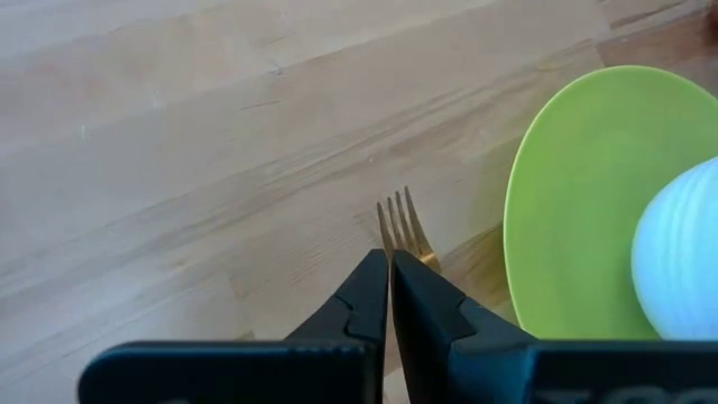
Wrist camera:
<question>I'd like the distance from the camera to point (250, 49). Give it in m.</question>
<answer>0.191 m, roughly.</answer>
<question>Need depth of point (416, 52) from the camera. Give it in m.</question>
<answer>Roughly 0.216 m from the viewpoint.</answer>
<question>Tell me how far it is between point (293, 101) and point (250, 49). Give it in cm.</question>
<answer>Estimated: 3.5 cm.</answer>
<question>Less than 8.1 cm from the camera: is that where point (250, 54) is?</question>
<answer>no</answer>
